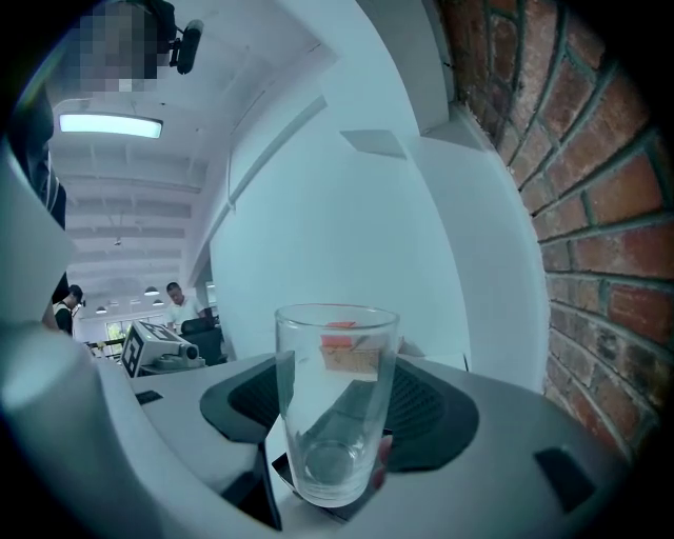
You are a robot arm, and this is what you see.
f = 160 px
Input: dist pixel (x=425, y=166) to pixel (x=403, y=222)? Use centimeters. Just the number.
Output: 20.6
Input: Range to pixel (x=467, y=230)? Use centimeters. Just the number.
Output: 28.8
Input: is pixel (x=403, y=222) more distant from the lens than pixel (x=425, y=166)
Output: Yes
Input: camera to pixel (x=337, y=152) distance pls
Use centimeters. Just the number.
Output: 63.4
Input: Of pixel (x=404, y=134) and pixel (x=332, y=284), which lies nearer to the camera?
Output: pixel (x=404, y=134)
